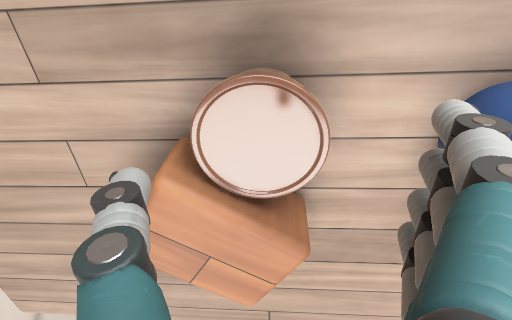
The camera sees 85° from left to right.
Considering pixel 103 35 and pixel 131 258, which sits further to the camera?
pixel 103 35

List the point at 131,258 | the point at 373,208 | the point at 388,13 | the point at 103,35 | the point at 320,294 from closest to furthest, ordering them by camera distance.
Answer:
the point at 131,258
the point at 388,13
the point at 103,35
the point at 373,208
the point at 320,294

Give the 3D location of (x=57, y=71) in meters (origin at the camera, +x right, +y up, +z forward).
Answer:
(-0.179, 0.080, 0.253)

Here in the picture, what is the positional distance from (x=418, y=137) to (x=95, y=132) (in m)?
0.32

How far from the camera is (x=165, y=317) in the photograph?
3.18 inches

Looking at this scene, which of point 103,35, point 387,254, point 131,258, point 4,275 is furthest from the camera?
point 4,275

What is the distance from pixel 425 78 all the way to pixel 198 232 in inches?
9.00

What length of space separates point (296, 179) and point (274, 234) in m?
0.05

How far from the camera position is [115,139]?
0.29 metres

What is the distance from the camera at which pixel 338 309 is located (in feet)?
1.37

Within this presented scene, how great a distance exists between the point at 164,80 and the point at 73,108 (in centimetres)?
10.0

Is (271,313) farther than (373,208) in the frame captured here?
Yes

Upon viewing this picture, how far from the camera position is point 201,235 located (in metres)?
0.24

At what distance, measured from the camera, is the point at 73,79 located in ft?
0.84

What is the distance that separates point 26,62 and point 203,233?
219mm

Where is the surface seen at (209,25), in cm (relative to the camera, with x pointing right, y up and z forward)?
(-3.7, 10.7, 22.4)

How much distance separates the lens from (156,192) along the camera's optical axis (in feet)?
0.71

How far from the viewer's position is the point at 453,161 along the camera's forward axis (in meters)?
0.09

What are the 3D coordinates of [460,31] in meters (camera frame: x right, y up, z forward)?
(0.155, 0.097, 0.213)

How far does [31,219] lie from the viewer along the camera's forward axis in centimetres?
36.1

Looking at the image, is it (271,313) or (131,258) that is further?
(271,313)

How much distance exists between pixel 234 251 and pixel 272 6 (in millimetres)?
201

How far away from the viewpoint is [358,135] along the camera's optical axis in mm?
265
